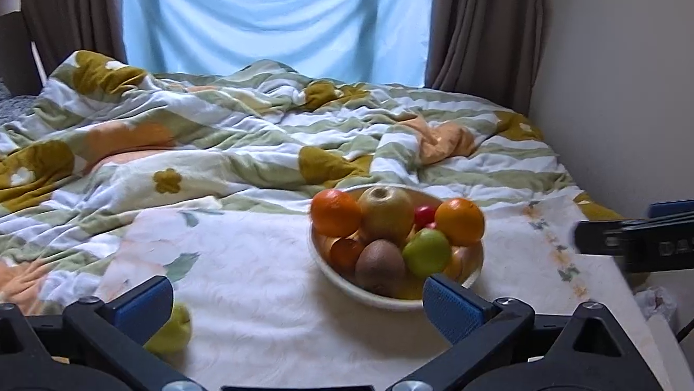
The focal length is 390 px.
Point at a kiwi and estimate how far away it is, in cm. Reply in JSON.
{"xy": [379, 269], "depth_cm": 36.4}
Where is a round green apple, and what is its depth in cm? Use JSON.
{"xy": [426, 253], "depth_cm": 37.7}
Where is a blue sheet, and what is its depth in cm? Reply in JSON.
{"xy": [338, 4], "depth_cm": 145.6}
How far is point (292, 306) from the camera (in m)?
0.380
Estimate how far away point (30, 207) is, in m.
0.782
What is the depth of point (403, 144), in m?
0.920
